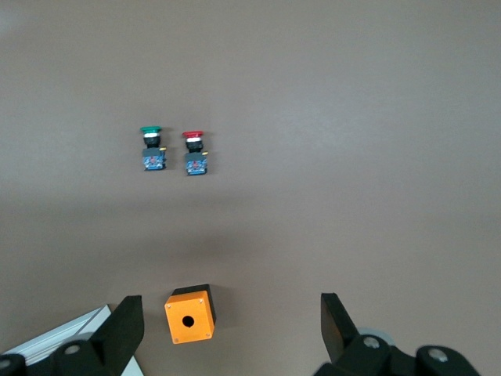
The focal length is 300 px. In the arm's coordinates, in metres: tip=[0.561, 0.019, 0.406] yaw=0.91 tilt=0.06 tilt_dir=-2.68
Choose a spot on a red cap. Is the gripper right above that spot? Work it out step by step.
Red cap: at (192, 133)
Spot straight below the gripper: (256, 201)
Gap right in the image ≈ -0.112 m
Gap up in the image ≈ 0.126 m
Image right, in the arm's axes = (cos(yaw), sin(yaw)) = (cos(0.91), sin(0.91)) = (0.614, 0.790)
Image up, in the arm's axes = (-sin(yaw), cos(yaw)) = (-0.790, 0.614)
Move = gap right × image right + gap up × image up = -0.112 × (0.614, 0.790) + 0.126 × (-0.790, 0.614) = (-0.168, -0.011) m
New position = tip + move = (0.561, 0.019) + (-0.168, -0.011) = (0.393, 0.008) m
Distance to move = √((-0.168)² + (-0.011)²) = 0.168 m
Lined up (within 0.02 m)? 0.168 ≥ 0.02, so no
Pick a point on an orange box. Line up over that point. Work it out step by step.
Orange box: at (190, 312)
Spot straight below the gripper: (256, 201)
Gap right in the image ≈ -0.118 m
Gap up in the image ≈ -0.193 m
Image right, in the arm's axes = (cos(yaw), sin(yaw)) = (cos(0.91), sin(0.91)) = (0.614, 0.790)
Image up, in the arm's axes = (-sin(yaw), cos(yaw)) = (-0.790, 0.614)
Move = gap right × image right + gap up × image up = -0.118 × (0.614, 0.790) + (-0.193) × (-0.790, 0.614) = (0.080, -0.212) m
New position = tip + move = (0.561, 0.019) + (0.080, -0.212) = (0.641, -0.193) m
Distance to move = √(0.080² + (-0.212)²) = 0.227 m
Already lined up (within 0.02 m)? 0.227 ≥ 0.02, so no
